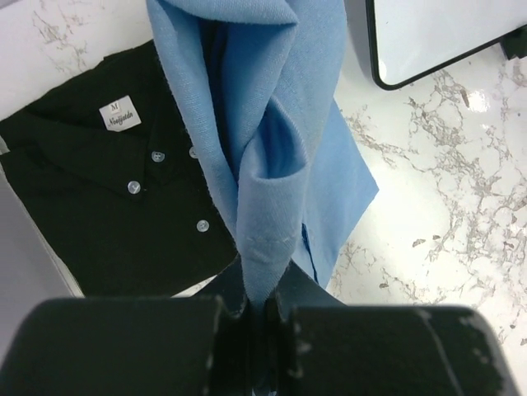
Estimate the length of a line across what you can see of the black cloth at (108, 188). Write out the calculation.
Physical size ~ 16.4 cm
Edges: (33, 219), (190, 155)
Size in the image = sqrt((190 - 33)**2 + (219 - 155)**2) = 170 px
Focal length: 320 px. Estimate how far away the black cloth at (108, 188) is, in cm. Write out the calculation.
Distance from the camera = focal length * physical size / size in the image = 320 * 16.4 / 170 = 30.9 cm
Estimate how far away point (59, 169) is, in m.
0.303
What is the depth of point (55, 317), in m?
0.033
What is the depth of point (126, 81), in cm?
30.1
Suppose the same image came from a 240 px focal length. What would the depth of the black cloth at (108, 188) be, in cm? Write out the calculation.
Distance from the camera = focal length * physical size / size in the image = 240 * 16.4 / 170 = 23.2 cm
